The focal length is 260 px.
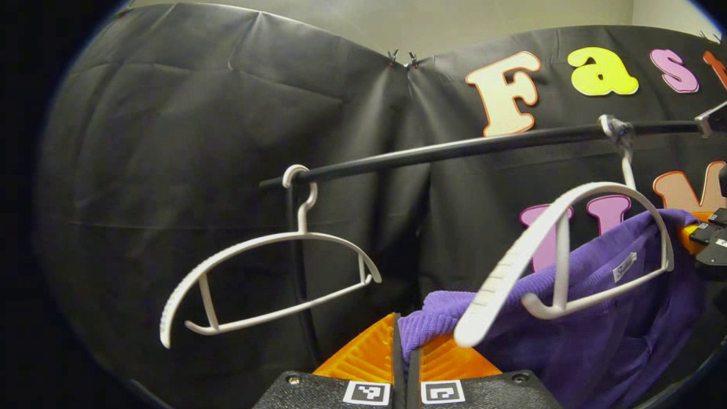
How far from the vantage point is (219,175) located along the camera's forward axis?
16.57 inches

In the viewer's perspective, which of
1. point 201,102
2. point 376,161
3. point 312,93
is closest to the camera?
point 376,161

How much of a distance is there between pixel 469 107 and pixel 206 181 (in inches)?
31.19

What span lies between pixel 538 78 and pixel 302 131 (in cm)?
72.5

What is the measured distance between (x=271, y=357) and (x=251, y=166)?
0.462 m

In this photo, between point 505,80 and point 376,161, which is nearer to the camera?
point 376,161

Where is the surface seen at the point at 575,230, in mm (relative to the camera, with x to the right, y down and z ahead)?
(538, 85, 476)

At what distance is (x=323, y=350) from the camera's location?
0.487 metres

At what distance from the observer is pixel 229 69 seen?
1.478 feet

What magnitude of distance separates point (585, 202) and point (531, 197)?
156mm

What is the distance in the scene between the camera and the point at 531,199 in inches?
22.16

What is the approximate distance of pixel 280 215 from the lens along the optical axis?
0.496 m

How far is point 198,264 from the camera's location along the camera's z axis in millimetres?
366

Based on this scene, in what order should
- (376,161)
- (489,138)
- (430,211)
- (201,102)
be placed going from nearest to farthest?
(489,138) < (376,161) < (201,102) < (430,211)

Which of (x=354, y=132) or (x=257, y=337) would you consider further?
(x=354, y=132)

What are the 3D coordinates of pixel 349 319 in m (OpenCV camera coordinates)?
(-0.043, 0.315, 0.548)

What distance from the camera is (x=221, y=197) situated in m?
0.419

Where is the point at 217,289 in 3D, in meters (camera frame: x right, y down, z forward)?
(-0.283, 0.180, 0.395)

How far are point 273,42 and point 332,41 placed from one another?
0.815ft

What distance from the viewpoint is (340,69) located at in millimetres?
697

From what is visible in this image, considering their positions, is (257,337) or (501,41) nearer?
(257,337)

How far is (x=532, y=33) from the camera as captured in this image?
1.778 feet

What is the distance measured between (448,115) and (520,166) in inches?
13.45
